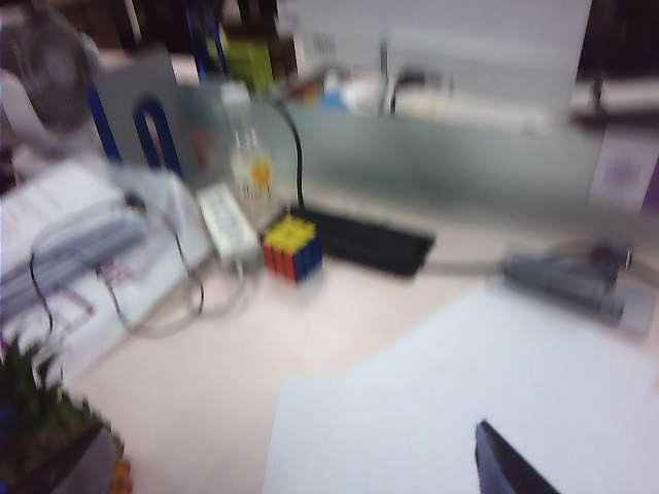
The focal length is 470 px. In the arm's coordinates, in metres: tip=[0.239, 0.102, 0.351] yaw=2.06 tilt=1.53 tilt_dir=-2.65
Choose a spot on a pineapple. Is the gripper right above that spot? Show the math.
Pineapple: at (46, 429)
Spot straight below the gripper: below the picture
Gap right in the picture ≈ -0.223 m
Gap up in the picture ≈ 0.147 m
Picture right, in the arm's axes = (cos(yaw), sin(yaw)) = (cos(2.06), sin(2.06)) = (-0.470, 0.883)
Picture up, in the arm's axes = (-sin(yaw), cos(yaw)) = (-0.883, -0.470)
Move = gap right × picture right + gap up × picture up = -0.223 × (-0.470, 0.883) + 0.147 × (-0.883, -0.470) = (-0.025, -0.266) m
New position = tip + move = (0.239, 0.102) + (-0.025, -0.266) = (0.214, -0.164) m
Distance to move = √((-0.025)² + (-0.266)²) = 0.267 m
Lined up (within 0.02 m)? 0.267 ≥ 0.02, so no
